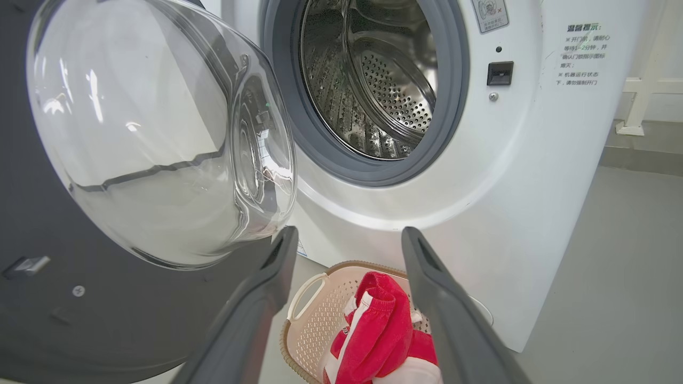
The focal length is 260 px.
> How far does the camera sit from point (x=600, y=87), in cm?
20.5
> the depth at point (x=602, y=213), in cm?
66.1
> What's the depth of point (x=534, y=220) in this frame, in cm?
29.5
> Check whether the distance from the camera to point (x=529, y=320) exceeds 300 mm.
Yep.
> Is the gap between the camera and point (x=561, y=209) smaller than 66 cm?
Yep.
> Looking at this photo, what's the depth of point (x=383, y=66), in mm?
646
